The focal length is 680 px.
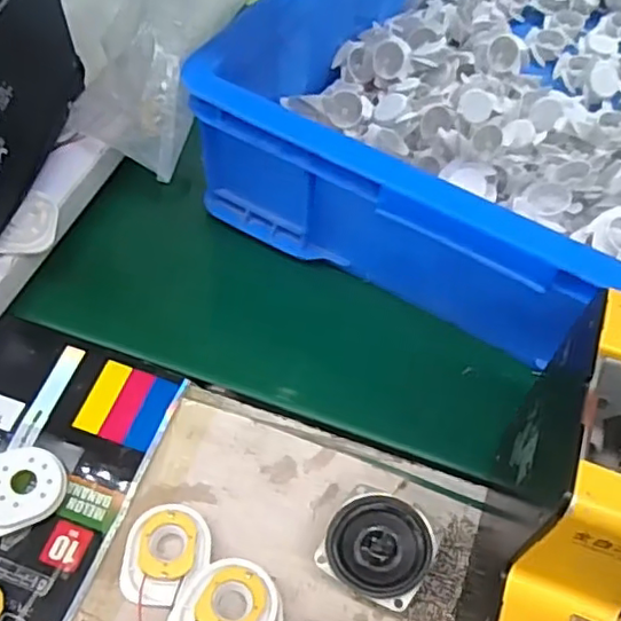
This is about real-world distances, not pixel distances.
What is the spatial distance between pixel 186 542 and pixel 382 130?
33.4 cm

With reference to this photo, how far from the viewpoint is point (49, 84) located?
49.3 centimetres

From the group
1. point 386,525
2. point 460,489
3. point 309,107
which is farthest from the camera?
point 309,107

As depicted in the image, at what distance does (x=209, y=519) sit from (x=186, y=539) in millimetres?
18

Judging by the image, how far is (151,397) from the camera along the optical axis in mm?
426

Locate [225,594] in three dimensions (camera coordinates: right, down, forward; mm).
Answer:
(-47, 155, 352)

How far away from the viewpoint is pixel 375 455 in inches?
16.60

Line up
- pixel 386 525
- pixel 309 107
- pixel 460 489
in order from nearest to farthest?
pixel 386 525 < pixel 460 489 < pixel 309 107

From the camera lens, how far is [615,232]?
0.441 metres

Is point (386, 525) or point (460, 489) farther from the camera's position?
point (460, 489)

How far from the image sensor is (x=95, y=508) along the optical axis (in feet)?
1.262

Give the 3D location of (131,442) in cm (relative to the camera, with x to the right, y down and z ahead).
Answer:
(-11.2, 8.2, 40.8)

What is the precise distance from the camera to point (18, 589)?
35.2cm

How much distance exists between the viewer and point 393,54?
1.952 ft

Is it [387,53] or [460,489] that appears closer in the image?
[460,489]

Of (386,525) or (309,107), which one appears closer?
(386,525)

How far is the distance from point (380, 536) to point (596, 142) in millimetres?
359

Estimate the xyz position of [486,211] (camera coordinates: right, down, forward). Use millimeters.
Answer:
(98, -53, 411)

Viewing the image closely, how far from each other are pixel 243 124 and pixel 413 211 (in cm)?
12.4

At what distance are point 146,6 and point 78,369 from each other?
234 mm

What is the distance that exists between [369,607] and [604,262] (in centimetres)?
22.8

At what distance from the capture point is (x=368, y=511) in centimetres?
36.8

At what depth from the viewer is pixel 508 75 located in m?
0.608
